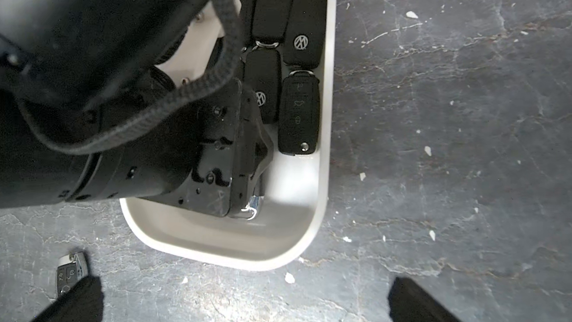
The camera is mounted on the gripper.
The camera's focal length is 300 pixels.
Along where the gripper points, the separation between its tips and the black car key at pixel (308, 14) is 0.207 m.
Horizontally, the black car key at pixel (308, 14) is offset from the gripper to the right.
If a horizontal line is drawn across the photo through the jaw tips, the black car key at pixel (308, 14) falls above it.
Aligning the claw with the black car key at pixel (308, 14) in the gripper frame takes 0.048 m right and 0.050 m up.
